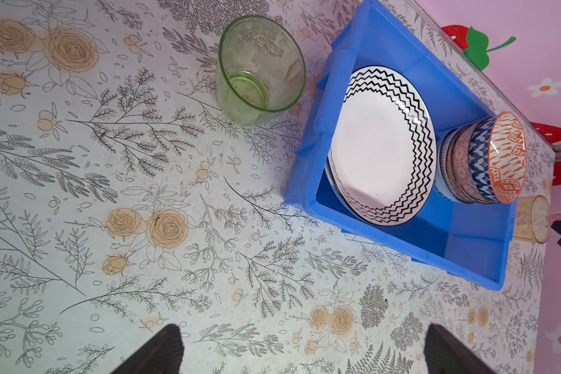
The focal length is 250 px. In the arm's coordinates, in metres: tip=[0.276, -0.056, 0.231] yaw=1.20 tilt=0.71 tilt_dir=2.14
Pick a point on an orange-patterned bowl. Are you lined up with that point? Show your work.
Orange-patterned bowl: pixel (507, 144)
Spot straight below the gripper: (214, 257)
Error right in the image ≈ 0.405 m
Error up in the image ≈ 0.146 m
Image right, in the arm's axes = (cos(yaw), sin(yaw)) = (cos(1.20), sin(1.20)) = (0.362, 0.932)
Image up, in the arm's axes = (-sin(yaw), cos(yaw)) = (-0.932, 0.362)
Move = error right * image right + error up * image up = 0.405 * (0.362, 0.932) + 0.146 * (-0.932, 0.362) = (0.011, 0.430) m
Target = tip + move = (0.276, -0.056) + (0.011, 0.430) = (0.287, 0.374) m
Length of the move = sqrt(0.011^2 + 0.430^2) = 0.430 m
Lined up (within 0.02 m)? 0.430 >= 0.02, so no
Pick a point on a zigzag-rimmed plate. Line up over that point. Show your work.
Zigzag-rimmed plate: pixel (381, 155)
Spot straight below the gripper: (214, 257)
Error right in the image ≈ 0.236 m
Error up in the image ≈ 0.129 m
Image right, in the arm's axes = (cos(yaw), sin(yaw)) = (cos(1.20), sin(1.20)) = (0.362, 0.932)
Image up, in the arm's axes = (-sin(yaw), cos(yaw)) = (-0.932, 0.362)
Move = error right * image right + error up * image up = 0.236 * (0.362, 0.932) + 0.129 * (-0.932, 0.362) = (-0.035, 0.267) m
Target = tip + move = (0.276, -0.056) + (-0.035, 0.267) = (0.241, 0.211) m
Length of the move = sqrt((-0.035)^2 + 0.267^2) = 0.269 m
Lined up before the move (within 0.02 m)? 0.269 >= 0.02, so no
